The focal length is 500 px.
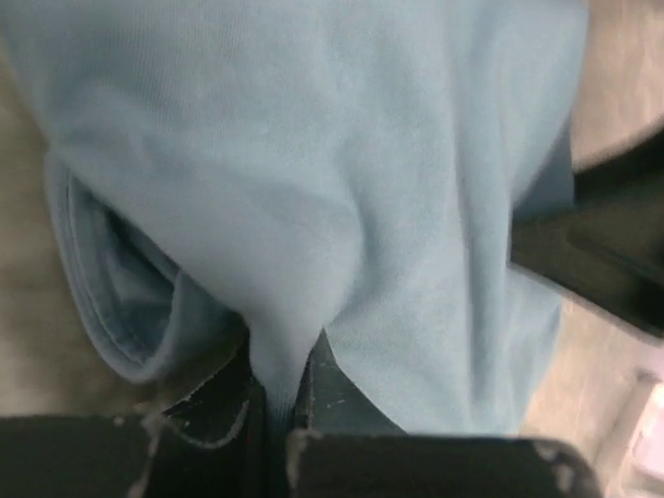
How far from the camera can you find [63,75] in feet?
0.365

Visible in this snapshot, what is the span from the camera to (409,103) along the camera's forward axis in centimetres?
17.8

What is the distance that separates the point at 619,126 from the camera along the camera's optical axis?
0.411 metres

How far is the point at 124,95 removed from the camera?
11.8cm

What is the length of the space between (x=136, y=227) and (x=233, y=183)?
2.9 centimetres

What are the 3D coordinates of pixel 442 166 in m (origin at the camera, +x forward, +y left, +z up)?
(0.189, -0.041, 0.031)

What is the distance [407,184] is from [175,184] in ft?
0.282

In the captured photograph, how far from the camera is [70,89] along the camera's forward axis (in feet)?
0.368

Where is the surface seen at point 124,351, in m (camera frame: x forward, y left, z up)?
(0.124, 0.053, -0.026)

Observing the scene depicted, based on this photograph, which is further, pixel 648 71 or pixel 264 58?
pixel 648 71

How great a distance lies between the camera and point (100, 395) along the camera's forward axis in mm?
133

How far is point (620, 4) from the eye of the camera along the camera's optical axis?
37.6 centimetres

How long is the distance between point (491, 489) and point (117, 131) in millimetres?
114

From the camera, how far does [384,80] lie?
0.171 metres

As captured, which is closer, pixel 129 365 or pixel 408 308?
pixel 129 365

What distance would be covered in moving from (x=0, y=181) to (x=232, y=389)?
0.073m

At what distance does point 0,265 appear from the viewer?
0.112 m

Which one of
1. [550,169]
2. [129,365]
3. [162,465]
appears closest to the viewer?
[162,465]

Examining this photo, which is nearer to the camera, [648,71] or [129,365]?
[129,365]

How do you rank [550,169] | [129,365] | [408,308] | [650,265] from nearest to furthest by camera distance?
[129,365]
[408,308]
[650,265]
[550,169]

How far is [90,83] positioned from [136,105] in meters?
0.011

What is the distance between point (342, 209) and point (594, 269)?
127 millimetres

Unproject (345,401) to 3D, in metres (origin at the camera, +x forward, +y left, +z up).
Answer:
(0.086, -0.002, -0.027)
